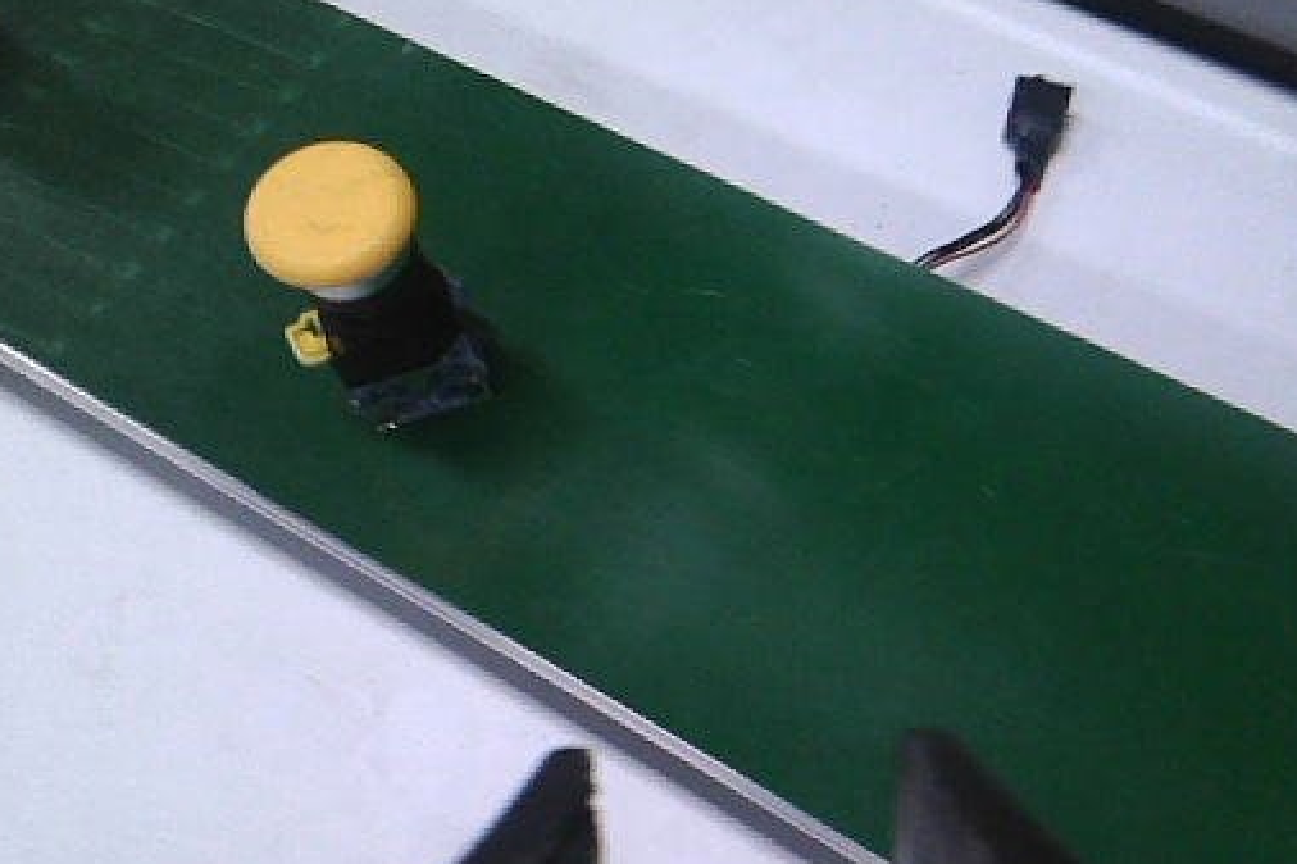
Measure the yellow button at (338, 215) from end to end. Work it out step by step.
True size ≈ 3.7 cm
Edge pixels: (244, 215), (416, 215)
Apparent size = 416 − 244 = 172 px
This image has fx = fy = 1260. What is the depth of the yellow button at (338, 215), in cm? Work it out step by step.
Depth = focal length × true size / apparent size = 1260 × 3.7 / 172 = 27.1 cm
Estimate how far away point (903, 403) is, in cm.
33.2
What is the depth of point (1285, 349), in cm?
40.7
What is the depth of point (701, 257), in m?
0.35
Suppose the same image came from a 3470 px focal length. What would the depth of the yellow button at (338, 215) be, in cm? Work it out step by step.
Depth = focal length × true size / apparent size = 3470 × 3.7 / 172 = 74.6 cm
